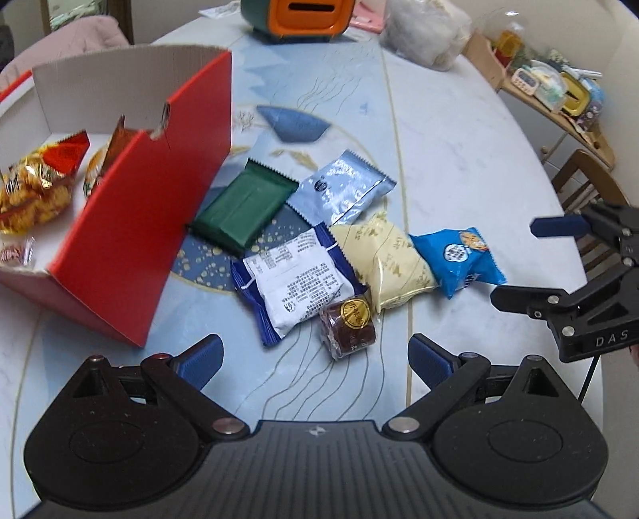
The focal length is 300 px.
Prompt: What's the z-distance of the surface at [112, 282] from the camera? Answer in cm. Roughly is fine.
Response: 12 cm

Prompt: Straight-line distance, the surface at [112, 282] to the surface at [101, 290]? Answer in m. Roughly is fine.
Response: 0.01 m

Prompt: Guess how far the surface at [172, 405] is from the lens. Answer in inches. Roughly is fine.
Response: 3 in

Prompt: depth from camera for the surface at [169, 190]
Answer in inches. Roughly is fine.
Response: 7 in

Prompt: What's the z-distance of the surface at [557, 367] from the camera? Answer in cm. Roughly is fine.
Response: 22 cm

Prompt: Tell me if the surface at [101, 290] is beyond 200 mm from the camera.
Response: no

